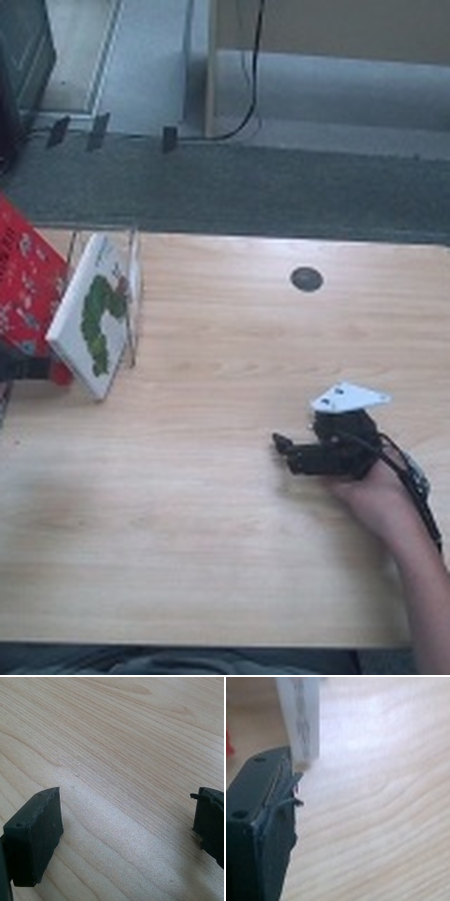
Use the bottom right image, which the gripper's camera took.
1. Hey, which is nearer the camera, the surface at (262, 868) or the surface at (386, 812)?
The surface at (262, 868)
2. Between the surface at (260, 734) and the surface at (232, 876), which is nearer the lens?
The surface at (232, 876)
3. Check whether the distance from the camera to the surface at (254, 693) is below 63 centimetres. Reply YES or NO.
YES
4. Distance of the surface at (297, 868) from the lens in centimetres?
About 24.6 centimetres
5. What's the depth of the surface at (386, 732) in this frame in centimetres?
About 29.3 centimetres
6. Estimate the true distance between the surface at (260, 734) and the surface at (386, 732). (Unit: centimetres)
About 8.8 centimetres
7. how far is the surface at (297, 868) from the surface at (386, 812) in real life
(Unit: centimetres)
About 7.0 centimetres
